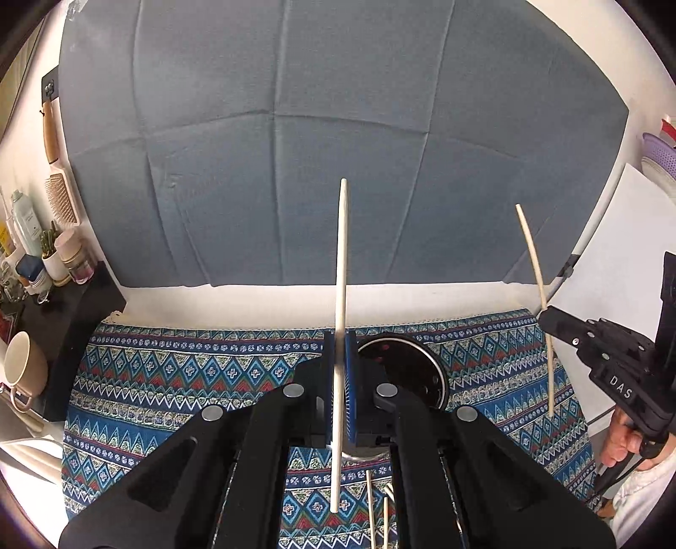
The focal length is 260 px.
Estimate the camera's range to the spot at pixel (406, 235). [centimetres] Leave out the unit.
43.5
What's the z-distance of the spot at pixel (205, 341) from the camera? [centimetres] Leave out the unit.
37.9
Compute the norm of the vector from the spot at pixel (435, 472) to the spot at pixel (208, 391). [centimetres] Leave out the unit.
37.7
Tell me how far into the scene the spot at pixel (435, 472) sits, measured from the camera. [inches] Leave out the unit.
1.7
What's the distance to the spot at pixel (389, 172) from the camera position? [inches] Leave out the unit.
13.7
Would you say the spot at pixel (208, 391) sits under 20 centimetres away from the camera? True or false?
False.
